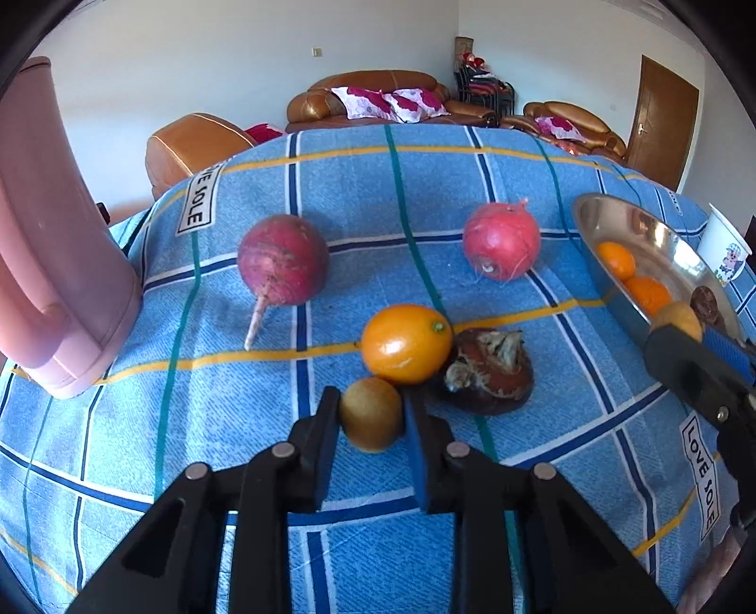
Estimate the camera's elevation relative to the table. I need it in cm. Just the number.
12.0

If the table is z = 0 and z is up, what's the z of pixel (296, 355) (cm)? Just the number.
0.0

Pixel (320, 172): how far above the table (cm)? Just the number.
4.1

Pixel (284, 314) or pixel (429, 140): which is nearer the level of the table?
pixel (284, 314)

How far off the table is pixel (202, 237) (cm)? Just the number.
2.2

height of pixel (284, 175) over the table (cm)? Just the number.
4.3

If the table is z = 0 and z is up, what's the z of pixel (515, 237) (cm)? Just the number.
3.8

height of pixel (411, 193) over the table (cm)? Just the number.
2.5

